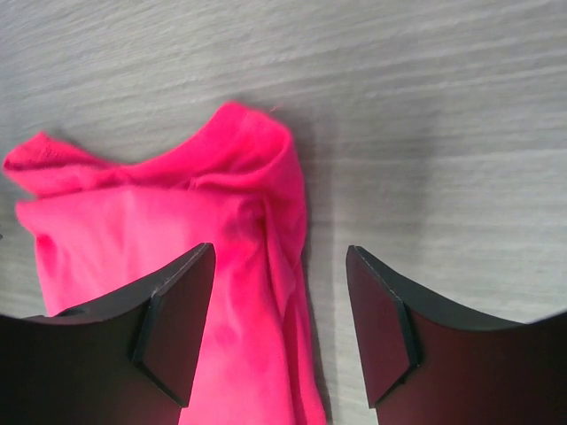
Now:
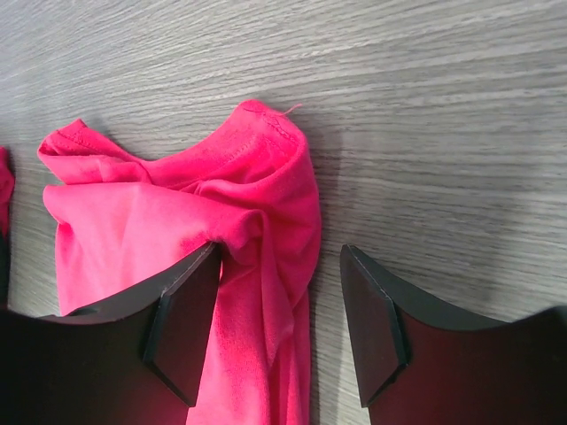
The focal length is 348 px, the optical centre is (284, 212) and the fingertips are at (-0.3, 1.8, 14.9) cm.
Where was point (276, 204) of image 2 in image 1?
[273, 189]
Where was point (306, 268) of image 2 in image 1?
[299, 238]
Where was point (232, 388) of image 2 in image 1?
[253, 347]
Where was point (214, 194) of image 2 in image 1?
[213, 187]
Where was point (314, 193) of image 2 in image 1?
[300, 176]
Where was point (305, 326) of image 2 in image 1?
[302, 286]
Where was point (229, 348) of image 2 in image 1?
[246, 315]
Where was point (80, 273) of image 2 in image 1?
[69, 280]
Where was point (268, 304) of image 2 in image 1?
[276, 270]
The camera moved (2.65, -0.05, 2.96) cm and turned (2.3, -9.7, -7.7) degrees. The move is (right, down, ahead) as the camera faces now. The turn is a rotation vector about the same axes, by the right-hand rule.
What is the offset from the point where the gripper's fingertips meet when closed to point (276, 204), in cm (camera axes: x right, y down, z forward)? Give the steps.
In image 1: (273, 189)
Lens distortion: small
With the camera's turn undone = (273, 189) rotated by (-2.3, 9.7, 7.7) degrees = (334, 206)
Parallax in x = 334 - 276 = 58 px
Pixels from centre = 334 - 284 = 50 px
Depth = (focal length × move right - pixels from centre × move ahead) / parallax = (348 × 2.65 - 50 × 2.96) / 58 = (922.2 - 148) / 58 = 774.2 / 58 = 13.3 cm
Right of the camera = (x - centre x) × depth / focal length = (276 - 284) × 13.3 / 348 = -0.3 cm
Down from the camera = (y - centre y) × depth / focal length = (204 - 212) × 13.3 / 348 = -0.3 cm
Offset = (right, down, depth) - fingertips = (-0.3, -0.3, 13.3) - (-0.3, 1.8, 14.9) = (0.0, -2.1, -1.6) cm
Between the fingers? no
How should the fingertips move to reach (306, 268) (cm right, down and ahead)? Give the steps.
In image 1: (299, 238)
Lens distortion: small
With the camera's turn undone = (299, 238) rotated by (-2.3, 9.7, 7.7) degrees = (354, 259)
Parallax in x = 354 - 306 = 48 px
Pixels from centre = 354 - 284 = 70 px
Depth = (focal length × move right - pixels from centre × move ahead) / parallax = (348 × 2.65 - 70 × 2.96) / 48 = (922.2 - 207.2) / 48 = 715 / 48 = 14.9 cm
Right of the camera = (x - centre x) × depth / focal length = (306 - 284) × 14.9 / 348 = 0.9 cm
Down from the camera = (y - centre y) × depth / focal length = (268 - 212) × 14.9 / 348 = 2.4 cm
Offset = (right, down, depth) - fingertips = (0.9, 2.4, 14.9) - (-0.3, 1.8, 14.9) = (1.2, 0.6, 0.0) cm
Between the fingers? yes
